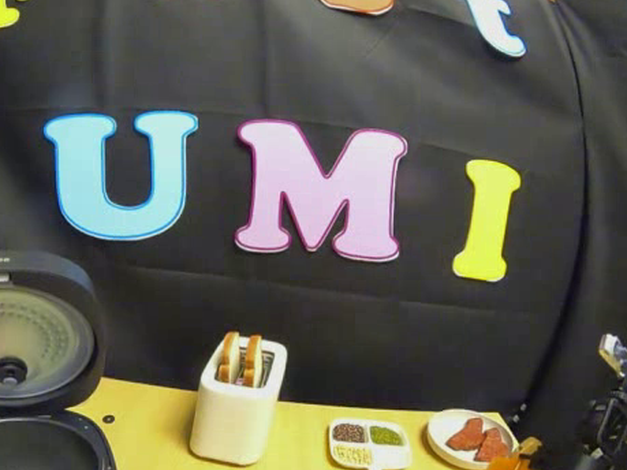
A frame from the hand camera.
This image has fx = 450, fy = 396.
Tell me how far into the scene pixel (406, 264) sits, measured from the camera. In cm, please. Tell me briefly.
In this image, the depth of pixel (406, 264) is roughly 96.6cm.
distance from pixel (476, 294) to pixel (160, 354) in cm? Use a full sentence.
In the real scene, pixel (476, 294) and pixel (160, 354) are separated by 76.4cm, point to point.
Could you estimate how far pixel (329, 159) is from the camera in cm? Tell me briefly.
The estimated depth of pixel (329, 159) from the camera is 91.7cm.
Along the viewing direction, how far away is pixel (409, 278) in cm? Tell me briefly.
The depth of pixel (409, 278) is 97.1cm.
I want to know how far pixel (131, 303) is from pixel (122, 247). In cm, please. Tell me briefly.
The 3D distance between pixel (131, 303) and pixel (122, 247) comes to 14.2cm.
